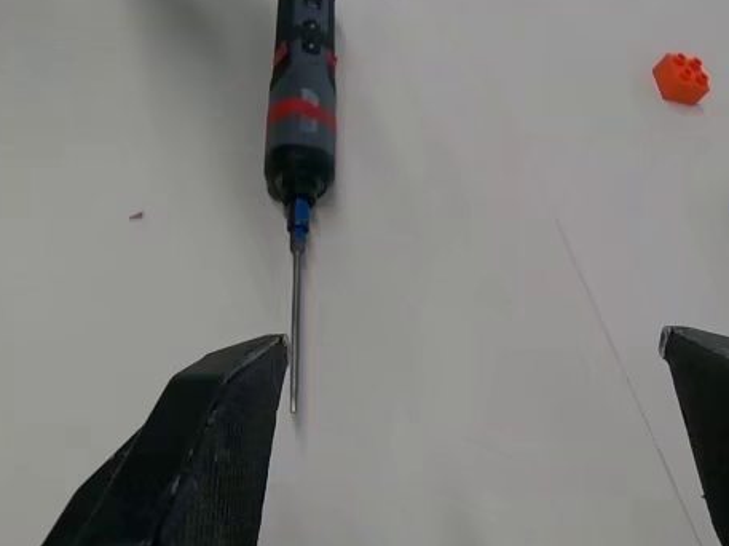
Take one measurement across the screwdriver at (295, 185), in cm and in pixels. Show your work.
Physical size ~ 3.1 cm
Endpoints: (267, 185), (332, 185)
Apparent size = 332 - 267 = 65 px
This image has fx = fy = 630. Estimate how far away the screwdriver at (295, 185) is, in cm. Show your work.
Depth = focal length * physical size / apparent size = 630 * 3.1 / 65 = 30.0 cm
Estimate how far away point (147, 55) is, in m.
0.315
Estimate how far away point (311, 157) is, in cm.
28.8
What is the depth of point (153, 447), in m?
0.066
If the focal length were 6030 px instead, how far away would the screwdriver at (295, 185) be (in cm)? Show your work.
Depth = focal length * physical size / apparent size = 6030 * 3.1 / 65 = 287.6 cm
